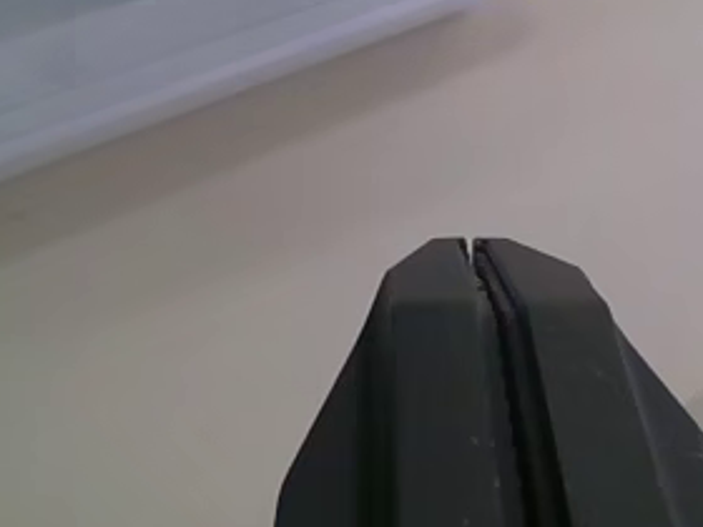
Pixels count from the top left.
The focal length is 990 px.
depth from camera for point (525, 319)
0.076 m
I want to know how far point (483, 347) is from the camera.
0.075 m
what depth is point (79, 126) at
0.131 m
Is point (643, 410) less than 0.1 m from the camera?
yes
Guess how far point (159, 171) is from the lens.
0.139 m
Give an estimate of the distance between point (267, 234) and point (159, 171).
0.018 m
